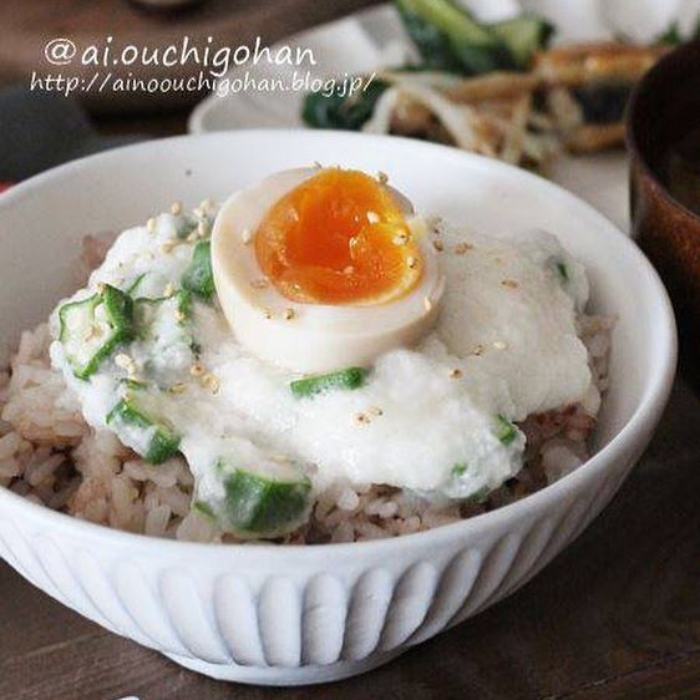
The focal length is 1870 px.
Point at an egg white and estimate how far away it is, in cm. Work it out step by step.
Pixel: (302, 320)
Endpoints: (212, 248), (414, 343)
Span in pixels = √((414 - 212)² + (343 - 248)²) = 223 px
Actual span ≈ 4.2 cm
Distance from the camera = focal length · actual span / span in pixels = 1870 · 4.2 / 223 = 35.2 cm
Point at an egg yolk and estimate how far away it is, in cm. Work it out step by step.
Pixel: (338, 242)
Endpoints: (257, 231), (419, 254)
Span in pixels = √((419 - 257)² + (254 - 231)²) = 164 px
Actual span ≈ 3.2 cm
Distance from the camera = focal length · actual span / span in pixels = 1870 · 3.2 / 164 = 36.5 cm
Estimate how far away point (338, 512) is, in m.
0.350
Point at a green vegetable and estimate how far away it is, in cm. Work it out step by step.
Pixel: (95, 329)
Endpoints: (70, 364), (122, 292)
Span in pixels = √((122 - 70)² + (364 - 292)²) = 89 px
Actual span ≈ 1.7 cm
Distance from the camera = focal length · actual span / span in pixels = 1870 · 1.7 / 89 = 35.7 cm
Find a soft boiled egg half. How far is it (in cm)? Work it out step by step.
Pixel: (324, 269)
Endpoints: (212, 244), (441, 294)
Span in pixels = √((441 - 212)² + (294 - 244)²) = 234 px
Actual span ≈ 4.5 cm
Distance from the camera = focal length · actual span / span in pixels = 1870 · 4.5 / 234 = 36.0 cm
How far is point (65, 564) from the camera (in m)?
0.330
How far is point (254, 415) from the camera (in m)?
0.352
